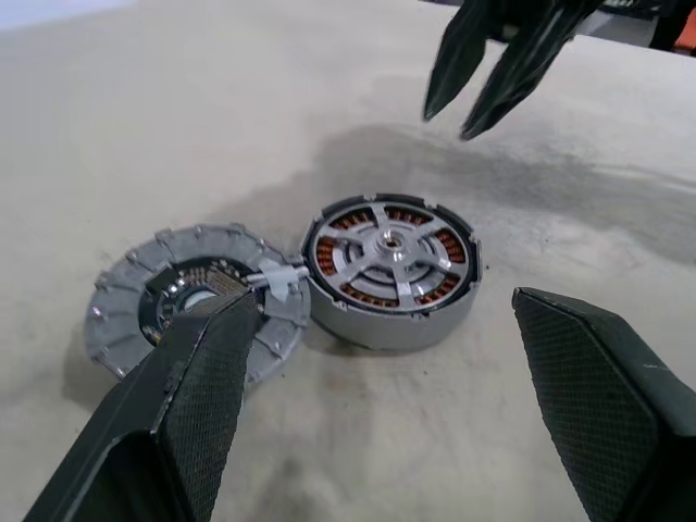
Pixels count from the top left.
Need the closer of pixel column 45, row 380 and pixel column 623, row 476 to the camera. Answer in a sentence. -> It's pixel column 623, row 476.
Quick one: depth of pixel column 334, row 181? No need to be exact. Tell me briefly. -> About 28 centimeters from the camera.
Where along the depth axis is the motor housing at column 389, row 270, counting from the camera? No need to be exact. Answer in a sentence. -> It's about 20 centimeters away.
